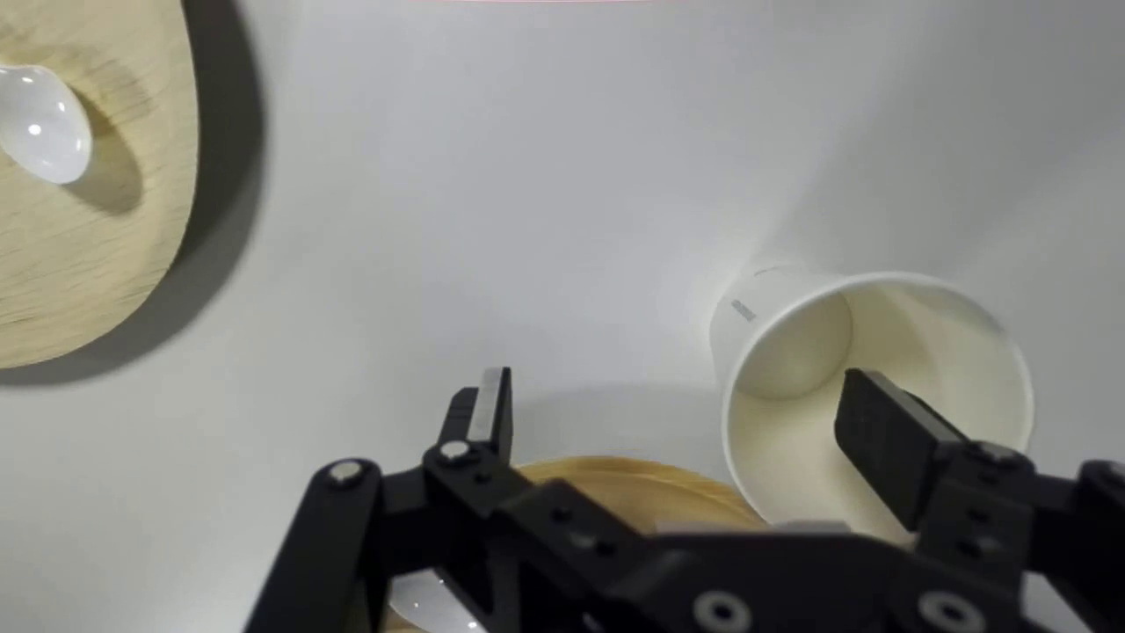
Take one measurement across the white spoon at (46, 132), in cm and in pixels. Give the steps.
Actual size ≈ 4.3 cm
Opposite edges: (46, 69), (46, 179)
Size in pixels = 179 - 69 = 110 px
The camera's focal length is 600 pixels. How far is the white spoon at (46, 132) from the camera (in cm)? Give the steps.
Depth = focal length × actual size / size in pixels = 600 × 4.3 / 110 = 23.5 cm
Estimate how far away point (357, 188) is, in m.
0.25
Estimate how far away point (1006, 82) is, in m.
0.22
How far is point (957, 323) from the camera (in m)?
0.18
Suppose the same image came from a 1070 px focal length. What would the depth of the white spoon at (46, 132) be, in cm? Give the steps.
Depth = focal length × actual size / size in pixels = 1070 × 4.3 / 110 = 41.8 cm
